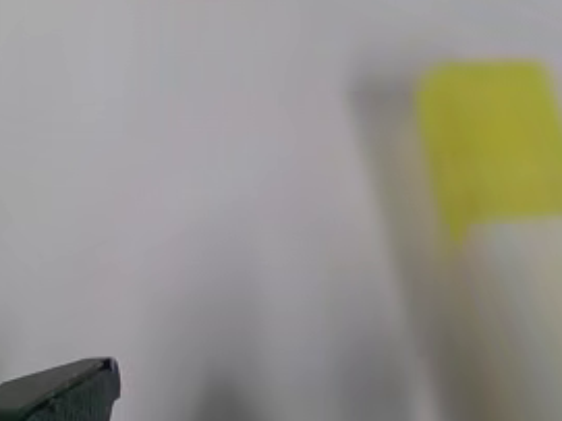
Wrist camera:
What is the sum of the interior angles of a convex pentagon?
The interior angles of a convex pentagon sum to 540 degrees.

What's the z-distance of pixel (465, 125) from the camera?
Roughly 16.6 centimetres.

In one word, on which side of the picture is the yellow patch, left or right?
Right

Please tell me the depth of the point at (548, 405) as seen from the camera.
Roughly 14.6 centimetres.

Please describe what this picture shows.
The picture shows a very blurry, pale object with a yellow patch at its upper end, lying on a whitish surface, with a dark gripper tip at the lower left.

